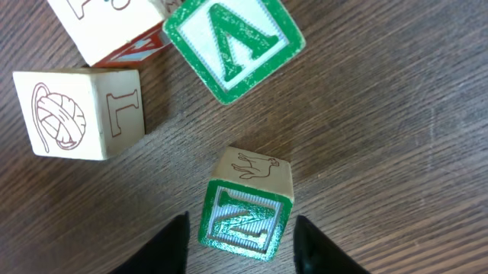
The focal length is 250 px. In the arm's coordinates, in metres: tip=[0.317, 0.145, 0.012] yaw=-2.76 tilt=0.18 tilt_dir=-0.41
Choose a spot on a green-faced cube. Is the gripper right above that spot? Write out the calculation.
Green-faced cube: at (236, 37)
Where the gripper would land: (241, 227)
Error right in the picture: about -0.001 m
Error up in the picture: about 0.067 m
Picture right, in the arm's axes = (cos(yaw), sin(yaw)) = (cos(-2.76), sin(-2.76)) = (-0.928, -0.372)
Picture up, in the arm's axes = (-sin(yaw), cos(yaw)) = (0.372, -0.928)
Move = error right * picture right + error up * picture up = -0.001 * (-0.928, -0.372) + 0.067 * (0.372, -0.928) = (0.026, -0.062) m
Goal = tip + move = (0.317, 0.145) + (0.026, -0.062) = (0.343, 0.083) m
Distance to move = sqrt(0.026^2 + (-0.062)^2) = 0.067 m
Lined up (within 0.02 m)? 0.067 >= 0.02, so no
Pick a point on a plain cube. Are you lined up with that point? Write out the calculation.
Plain cube: at (114, 27)
Where the gripper would land: (241, 227)
Error right in the picture: about -0.036 m
Error up in the picture: about 0.071 m
Picture right, in the arm's axes = (cos(yaw), sin(yaw)) = (cos(-2.76), sin(-2.76)) = (-0.928, -0.372)
Picture up, in the arm's axes = (-sin(yaw), cos(yaw)) = (0.372, -0.928)
Move = error right * picture right + error up * picture up = -0.036 * (-0.928, -0.372) + 0.071 * (0.372, -0.928) = (0.060, -0.052) m
Goal = tip + move = (0.317, 0.145) + (0.060, -0.052) = (0.377, 0.093) m
Distance to move = sqrt(0.060^2 + (-0.052)^2) = 0.079 m
Lined up (within 0.02 m)? 0.079 >= 0.02, so no
